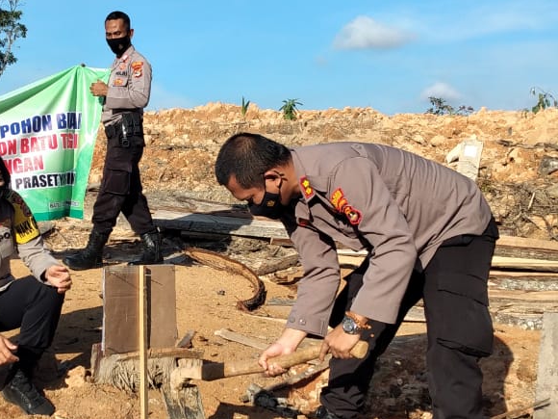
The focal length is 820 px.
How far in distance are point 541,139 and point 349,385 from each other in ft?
32.7

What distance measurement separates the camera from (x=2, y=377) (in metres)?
5.13

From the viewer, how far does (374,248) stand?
3.78 m

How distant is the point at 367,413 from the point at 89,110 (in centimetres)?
381

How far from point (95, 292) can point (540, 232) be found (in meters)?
5.45

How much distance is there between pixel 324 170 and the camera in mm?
3801

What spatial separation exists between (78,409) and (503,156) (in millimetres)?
8759

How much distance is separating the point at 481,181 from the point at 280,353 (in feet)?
23.9

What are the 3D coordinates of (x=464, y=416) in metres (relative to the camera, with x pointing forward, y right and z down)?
(3.97, 0.86, 0.97)

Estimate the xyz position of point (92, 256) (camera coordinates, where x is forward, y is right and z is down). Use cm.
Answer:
(762, -176, 45)

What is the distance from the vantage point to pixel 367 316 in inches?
147

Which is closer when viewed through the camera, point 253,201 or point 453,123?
point 253,201

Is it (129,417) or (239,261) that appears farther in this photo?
(239,261)

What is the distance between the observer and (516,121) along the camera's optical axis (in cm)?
1516

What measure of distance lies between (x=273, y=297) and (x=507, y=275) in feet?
6.88

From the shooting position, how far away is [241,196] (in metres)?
3.80

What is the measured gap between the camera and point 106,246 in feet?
28.6

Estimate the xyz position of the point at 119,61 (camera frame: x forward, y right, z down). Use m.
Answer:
(7.24, -1.43, -1.33)

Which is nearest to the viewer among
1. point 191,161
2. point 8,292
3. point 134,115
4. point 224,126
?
point 8,292

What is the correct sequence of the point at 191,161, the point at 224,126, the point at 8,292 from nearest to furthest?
the point at 8,292 < the point at 191,161 < the point at 224,126

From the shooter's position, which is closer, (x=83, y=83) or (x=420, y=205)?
(x=420, y=205)

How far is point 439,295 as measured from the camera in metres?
3.98

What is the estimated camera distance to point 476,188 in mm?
4305
